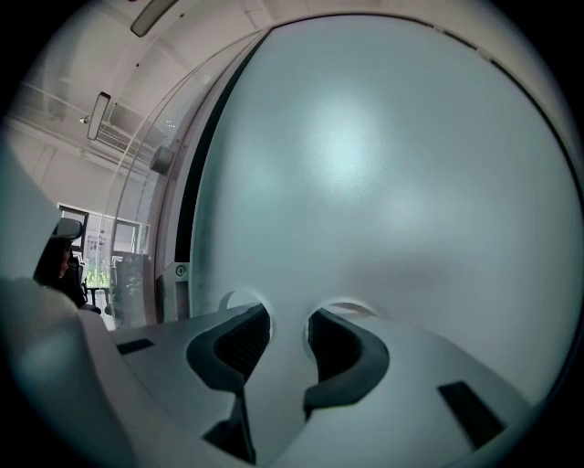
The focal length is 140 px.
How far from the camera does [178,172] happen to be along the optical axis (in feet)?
0.349
